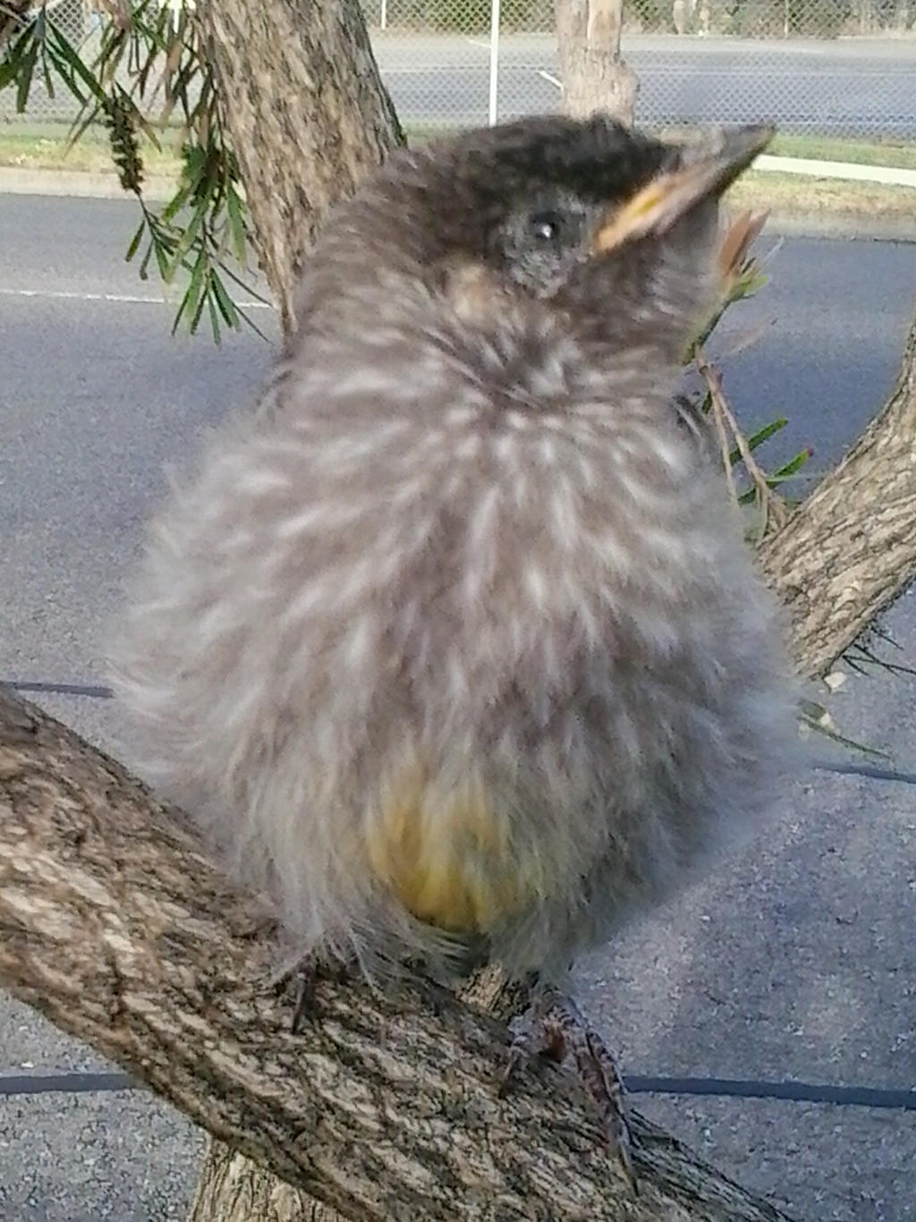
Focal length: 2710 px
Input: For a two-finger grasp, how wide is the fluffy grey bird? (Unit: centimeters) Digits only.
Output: 8.7
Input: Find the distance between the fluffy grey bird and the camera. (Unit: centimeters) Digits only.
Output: 37.4
